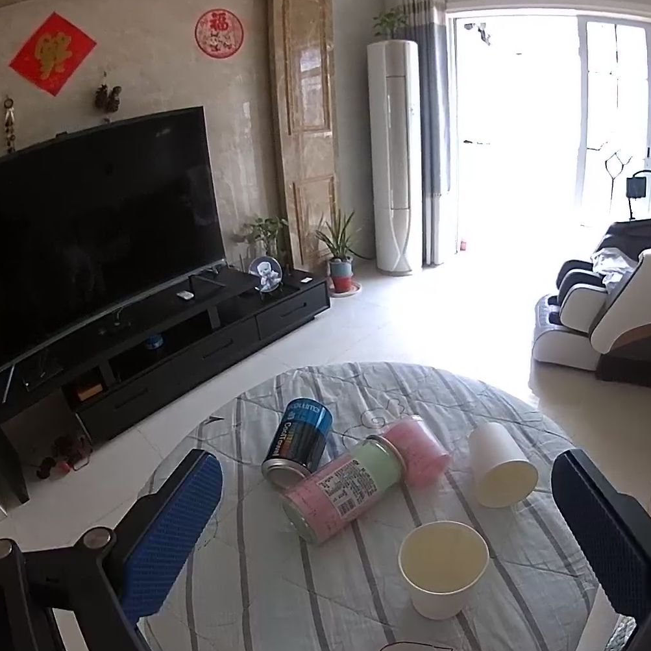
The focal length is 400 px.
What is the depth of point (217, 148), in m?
1.89
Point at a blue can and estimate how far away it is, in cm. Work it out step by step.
Position in the image: (293, 459)
Edges: (274, 435), (322, 455)
Span in the image = sqrt((322 - 274)^2 + (455 - 435)^2) = 52 px
Actual span: about 6.1 cm
Distance from the camera = focal length * actual span / span in the image = 400 * 6.1 / 52 = 46.9 cm
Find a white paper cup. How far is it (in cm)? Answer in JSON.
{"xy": [444, 558], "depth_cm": 29.1}
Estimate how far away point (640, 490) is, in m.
1.17
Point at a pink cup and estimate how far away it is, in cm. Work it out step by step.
Position in the image: (423, 453)
Edges: (403, 419), (434, 481)
Span in the image = sqrt((434 - 403)^2 + (481 - 419)^2) = 69 px
Actual span: about 8.3 cm
Distance from the camera = focal length * actual span / span in the image = 400 * 8.3 / 69 = 48.1 cm
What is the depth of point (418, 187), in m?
2.76
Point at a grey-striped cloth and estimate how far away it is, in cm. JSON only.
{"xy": [271, 631], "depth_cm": 29.1}
